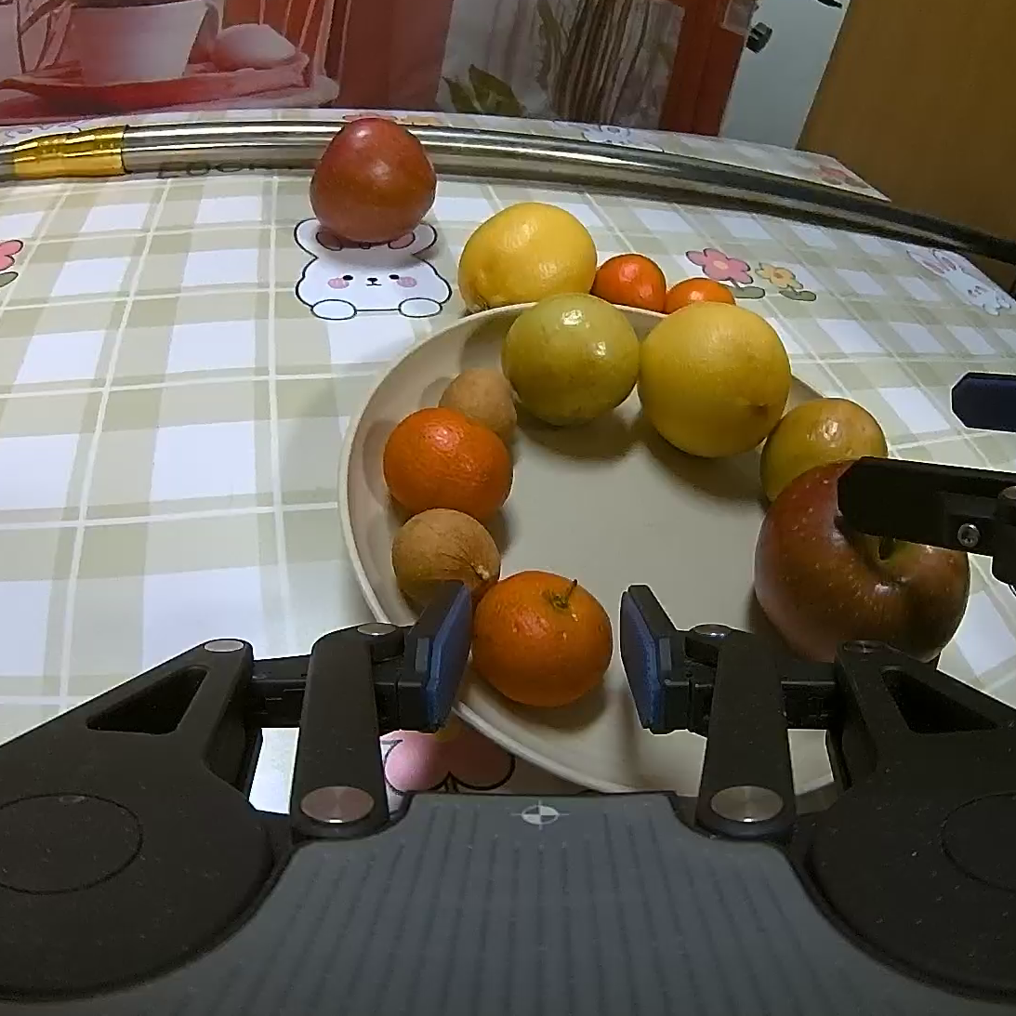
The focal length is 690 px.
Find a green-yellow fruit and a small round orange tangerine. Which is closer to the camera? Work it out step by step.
Green-yellow fruit: pixel (572, 350), depth ~ 21.6 cm
Small round orange tangerine: pixel (628, 279), depth ~ 27.5 cm
Depths: 21.6 < 27.5
Closer to the camera: green-yellow fruit
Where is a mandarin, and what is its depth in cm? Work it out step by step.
Pixel: (442, 459)
Edges: (383, 457), (511, 469)
Size in the image = sqrt((511 - 383)**2 + (469 - 457)**2) = 129 px
Actual size ~ 3.5 cm
Depth = focal length * actual size / size in the image = 690 * 3.5 / 129 = 18.7 cm
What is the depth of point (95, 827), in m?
0.048
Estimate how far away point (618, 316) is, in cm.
22.6
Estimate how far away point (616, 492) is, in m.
0.222
